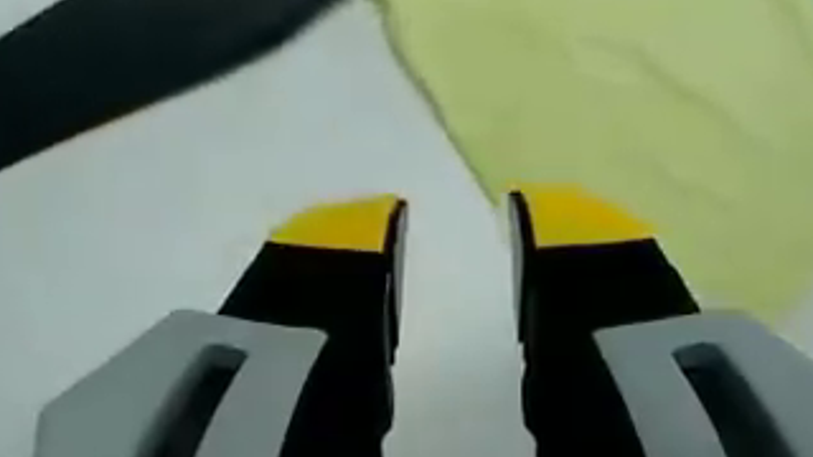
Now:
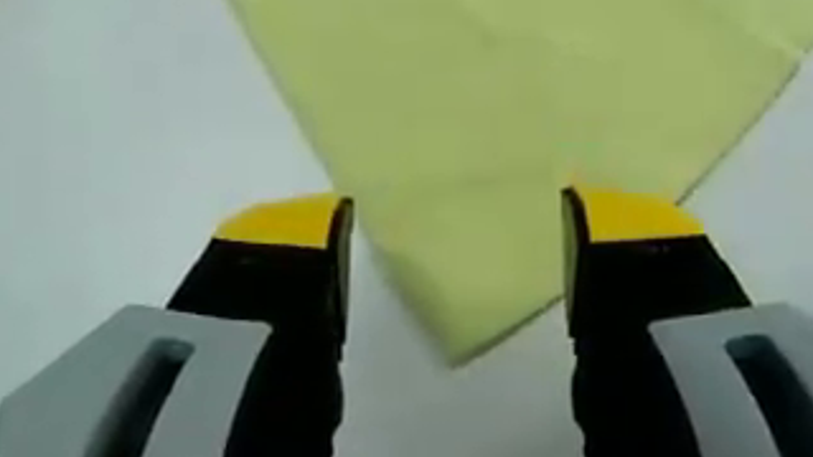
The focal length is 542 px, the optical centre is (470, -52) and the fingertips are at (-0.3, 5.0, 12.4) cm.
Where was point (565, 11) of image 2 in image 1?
[713, 162]
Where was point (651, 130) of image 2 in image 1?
[769, 261]
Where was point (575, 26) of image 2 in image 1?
[720, 175]
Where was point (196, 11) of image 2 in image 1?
[419, 144]
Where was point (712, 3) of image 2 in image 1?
out of view
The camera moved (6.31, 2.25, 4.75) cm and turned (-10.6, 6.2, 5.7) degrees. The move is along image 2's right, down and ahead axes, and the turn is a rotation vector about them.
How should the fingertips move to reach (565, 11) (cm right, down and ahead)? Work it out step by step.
In image 1: (713, 162)
Lens distortion: too large to triangulate
Depth by eye ≈ 20.3 cm
Right of the camera = (x − centre x) × depth ÷ focal length = (565 − 470) × 20.3 ÷ 542 = 3.6 cm
Down from the camera = (y − centre y) × depth ÷ focal length = (11 − (-52)) × 20.3 ÷ 542 = 2.4 cm
Offset = (right, down, depth) − fingertips = (3.6, 2.4, 20.3) − (-0.3, 5.0, 12.4) = (3.9, -2.6, 7.9) cm
If I closed now, would that point be between the fingertips? no
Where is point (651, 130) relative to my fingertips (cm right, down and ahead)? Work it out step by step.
In image 1: (769, 261)
Lens distortion: too large to triangulate
Depth by eye ≈ 17.3 cm
Right of the camera ≈ 6.3 cm
Down from the camera ≈ 6.3 cm
Offset = (right, down, depth) − fingertips = (6.3, 6.3, 17.3) − (-0.3, 5.0, 12.4) = (6.6, 1.3, 4.9) cm
If I closed now, would that point be between the fingertips? no
